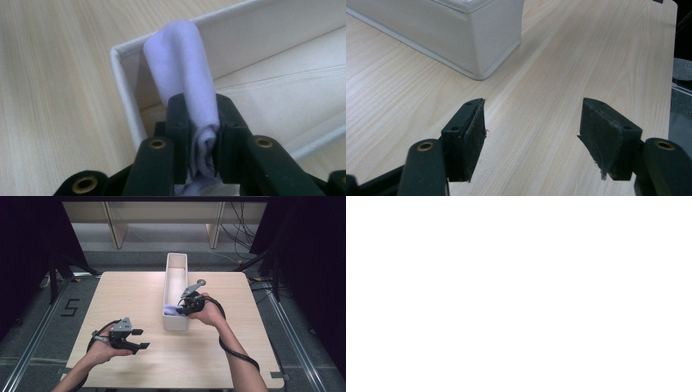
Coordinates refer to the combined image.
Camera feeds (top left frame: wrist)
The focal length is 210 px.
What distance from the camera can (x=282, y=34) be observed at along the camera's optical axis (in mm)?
200

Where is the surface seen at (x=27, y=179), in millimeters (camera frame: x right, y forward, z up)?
(-131, 190, -73)

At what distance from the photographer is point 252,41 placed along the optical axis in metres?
0.188

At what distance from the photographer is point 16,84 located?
23.1 cm

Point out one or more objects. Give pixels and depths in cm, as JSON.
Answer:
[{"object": "rolled lilac cloth", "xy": [185, 73], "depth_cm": 9.2}, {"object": "long white box", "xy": [282, 44], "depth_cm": 22.0}]

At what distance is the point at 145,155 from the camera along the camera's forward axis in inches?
2.50

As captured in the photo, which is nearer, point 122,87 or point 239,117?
point 239,117

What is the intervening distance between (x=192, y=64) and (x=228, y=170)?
46 mm

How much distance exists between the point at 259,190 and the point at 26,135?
0.224 metres

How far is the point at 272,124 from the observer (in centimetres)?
20.3

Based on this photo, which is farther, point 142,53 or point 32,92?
point 32,92

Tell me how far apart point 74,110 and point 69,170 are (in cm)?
6.0

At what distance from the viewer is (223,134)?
7.7cm

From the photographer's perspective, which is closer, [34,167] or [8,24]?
[34,167]

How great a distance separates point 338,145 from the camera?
19.8 cm

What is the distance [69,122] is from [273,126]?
0.204m

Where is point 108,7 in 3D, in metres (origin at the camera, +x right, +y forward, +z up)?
(-0.087, 0.280, 0.122)

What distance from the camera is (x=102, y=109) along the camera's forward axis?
21.7 centimetres
